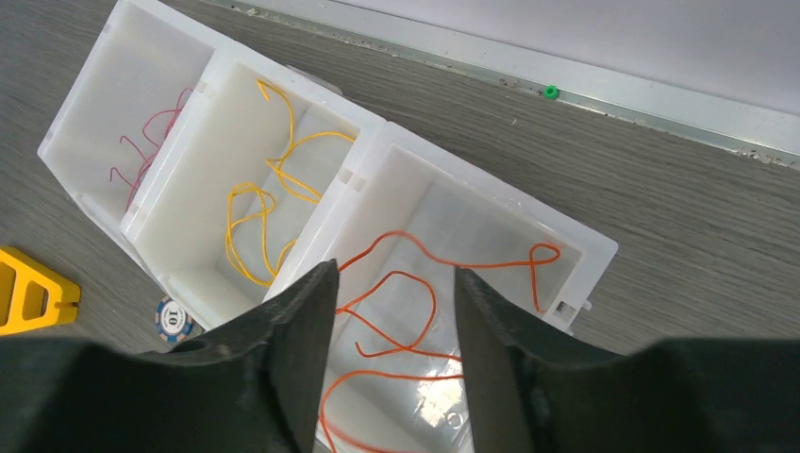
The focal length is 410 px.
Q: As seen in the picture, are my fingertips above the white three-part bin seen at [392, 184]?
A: No.
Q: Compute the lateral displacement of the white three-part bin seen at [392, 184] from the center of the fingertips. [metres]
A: Left: 0.002 meters.
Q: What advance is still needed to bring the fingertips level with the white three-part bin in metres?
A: Approximately 0.077 meters.
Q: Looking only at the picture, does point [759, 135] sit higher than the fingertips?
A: Yes.
